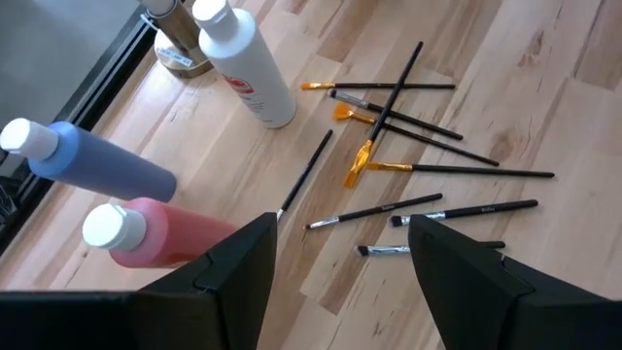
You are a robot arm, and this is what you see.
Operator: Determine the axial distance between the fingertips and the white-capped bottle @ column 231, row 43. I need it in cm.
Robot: 16.9 centimetres ahead.
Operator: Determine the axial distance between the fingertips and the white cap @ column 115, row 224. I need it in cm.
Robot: 7.2 centimetres ahead.
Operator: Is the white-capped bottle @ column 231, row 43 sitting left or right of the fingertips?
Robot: Going by the photo, left.
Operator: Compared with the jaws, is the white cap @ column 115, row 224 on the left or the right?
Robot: For the white cap @ column 115, row 224, it's left.
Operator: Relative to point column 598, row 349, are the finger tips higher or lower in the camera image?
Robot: The finger tips are higher in the camera image.
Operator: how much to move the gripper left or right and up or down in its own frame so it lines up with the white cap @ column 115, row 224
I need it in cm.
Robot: Shift 13.1 centimetres left and 3.6 centimetres down.
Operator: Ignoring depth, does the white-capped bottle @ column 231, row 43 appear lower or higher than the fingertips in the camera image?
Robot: In the camera image, the white-capped bottle @ column 231, row 43 appears higher than the fingertips.
